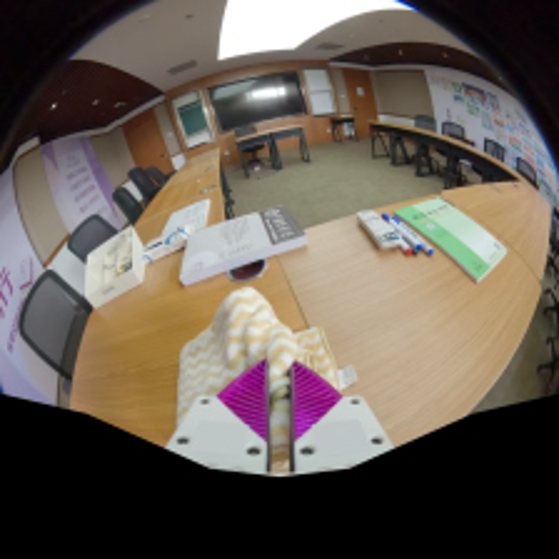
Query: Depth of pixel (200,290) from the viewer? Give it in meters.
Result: 0.431
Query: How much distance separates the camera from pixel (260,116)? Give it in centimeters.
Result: 423.5
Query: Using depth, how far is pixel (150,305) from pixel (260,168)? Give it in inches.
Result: 165.4
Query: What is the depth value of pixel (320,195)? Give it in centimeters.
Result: 244.5
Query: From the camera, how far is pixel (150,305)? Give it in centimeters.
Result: 43.3
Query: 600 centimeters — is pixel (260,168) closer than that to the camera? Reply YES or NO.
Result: YES
